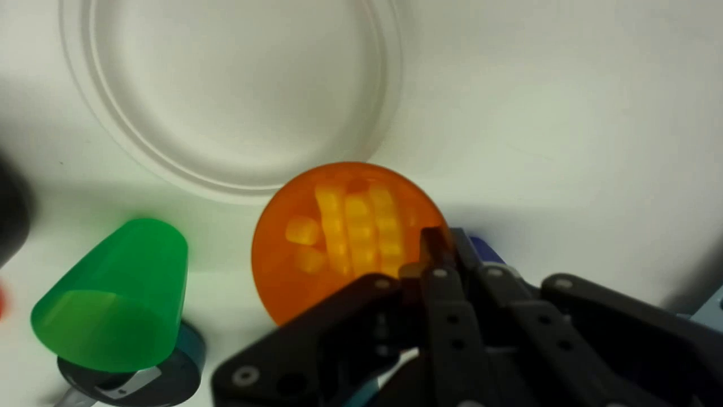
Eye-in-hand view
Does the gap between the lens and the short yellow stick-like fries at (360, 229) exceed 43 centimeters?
no

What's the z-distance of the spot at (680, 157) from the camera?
Somewhere near 29.4 centimeters.

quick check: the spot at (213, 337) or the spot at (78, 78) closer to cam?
The spot at (78, 78), by the look of it.

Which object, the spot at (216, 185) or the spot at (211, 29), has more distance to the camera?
The spot at (216, 185).

